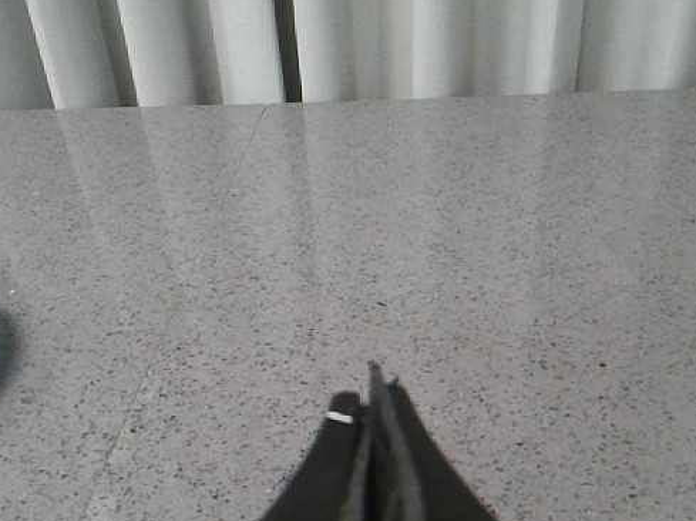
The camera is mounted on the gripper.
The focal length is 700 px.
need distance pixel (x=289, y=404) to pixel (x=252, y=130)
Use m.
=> 0.377 m
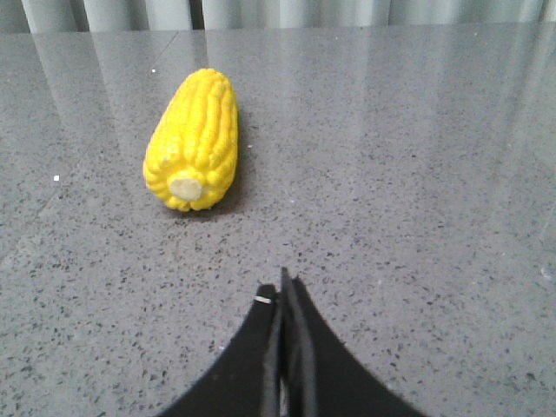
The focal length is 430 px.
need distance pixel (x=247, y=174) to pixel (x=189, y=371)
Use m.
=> 0.148 m
